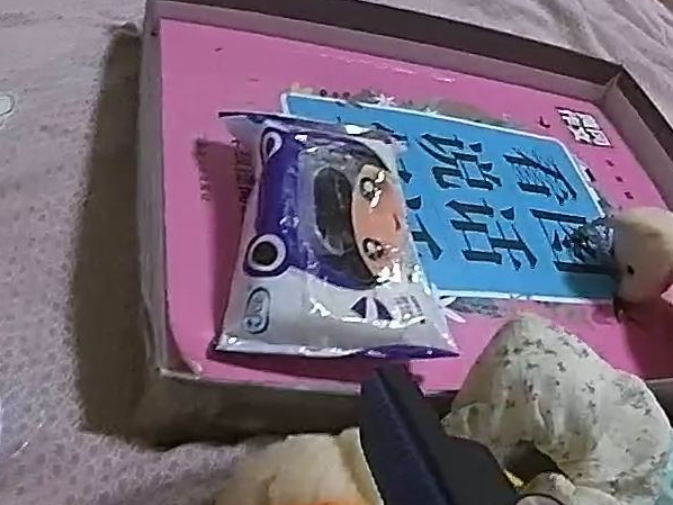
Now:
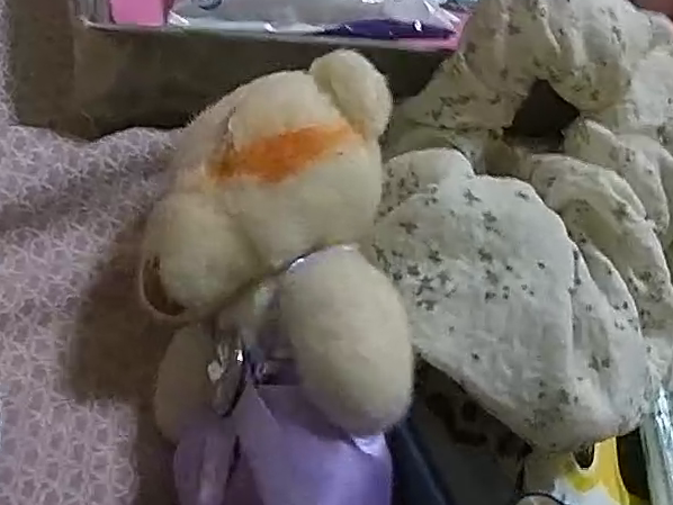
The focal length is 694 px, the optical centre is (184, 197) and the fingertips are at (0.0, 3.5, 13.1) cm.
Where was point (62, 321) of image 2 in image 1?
out of view
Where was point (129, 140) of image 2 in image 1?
[186, 456]
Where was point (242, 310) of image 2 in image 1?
out of view
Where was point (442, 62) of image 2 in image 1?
[448, 413]
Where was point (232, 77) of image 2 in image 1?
[275, 411]
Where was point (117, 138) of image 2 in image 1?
[176, 454]
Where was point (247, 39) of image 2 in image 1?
[289, 387]
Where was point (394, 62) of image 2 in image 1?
[406, 400]
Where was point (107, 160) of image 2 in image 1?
[167, 472]
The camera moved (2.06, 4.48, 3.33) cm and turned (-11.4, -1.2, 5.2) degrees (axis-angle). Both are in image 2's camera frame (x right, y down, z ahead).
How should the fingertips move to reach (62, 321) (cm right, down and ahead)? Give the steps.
In image 1: out of view, so can't triangulate
Depth by eye ≈ 13.8 cm
Right of the camera = (x − centre x) × depth ÷ focal length = (62 − 184) × 13.8 ÷ 694 = -2.4 cm
Down from the camera = (y − centre y) × depth ÷ focal length = (321 − 197) × 13.8 ÷ 694 = 2.5 cm
From the fingertips = (right, down, depth) − fingertips = (-2.4, 2.5, 13.8) − (0.0, 3.5, 13.1) = (-2.4, -1.0, 0.7) cm
Between the fingers? maybe
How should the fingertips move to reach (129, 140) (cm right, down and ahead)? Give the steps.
In image 1: (186, 456)
Lens distortion: too large to triangulate
Depth by eye ≈ 15.2 cm
Right of the camera = (x − centre x) × depth ÷ focal length = (129 − 184) × 15.2 ÷ 694 = -1.2 cm
Down from the camera = (y − centre y) × depth ÷ focal length = (140 − 197) × 15.2 ÷ 694 = -1.2 cm
From the fingertips = (right, down, depth) − fingertips = (-1.2, -1.2, 15.2) − (0.0, 3.5, 13.1) = (-1.2, -4.7, 2.1) cm
Between the fingers? no
